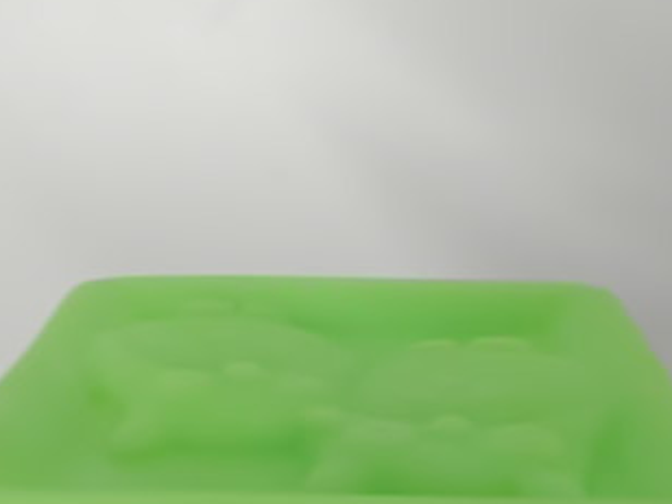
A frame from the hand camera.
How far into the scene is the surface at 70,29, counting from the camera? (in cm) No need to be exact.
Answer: Approx. 23 cm.
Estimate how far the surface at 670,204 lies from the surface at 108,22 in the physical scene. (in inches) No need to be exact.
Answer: Approx. 5 in.
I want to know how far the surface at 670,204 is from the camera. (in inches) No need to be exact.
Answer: Approx. 9 in.
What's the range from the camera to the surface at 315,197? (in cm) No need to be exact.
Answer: Approx. 24 cm.
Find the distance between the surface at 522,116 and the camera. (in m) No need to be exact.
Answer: Approx. 0.23 m.
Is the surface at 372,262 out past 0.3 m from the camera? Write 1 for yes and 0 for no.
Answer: 0
